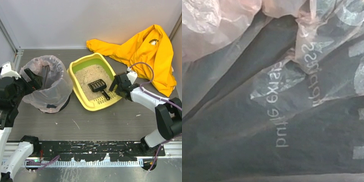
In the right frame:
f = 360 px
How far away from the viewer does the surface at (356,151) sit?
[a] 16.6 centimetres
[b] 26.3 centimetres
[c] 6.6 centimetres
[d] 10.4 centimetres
[b] 26.3 centimetres
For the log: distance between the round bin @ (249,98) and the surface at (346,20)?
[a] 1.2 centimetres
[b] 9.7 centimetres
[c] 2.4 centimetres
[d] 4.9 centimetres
[b] 9.7 centimetres
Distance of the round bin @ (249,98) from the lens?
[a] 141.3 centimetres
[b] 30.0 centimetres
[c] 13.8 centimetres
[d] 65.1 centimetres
[b] 30.0 centimetres
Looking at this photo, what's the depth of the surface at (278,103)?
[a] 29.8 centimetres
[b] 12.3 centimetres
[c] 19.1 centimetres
[a] 29.8 centimetres
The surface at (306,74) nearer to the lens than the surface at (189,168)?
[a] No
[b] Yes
[b] Yes
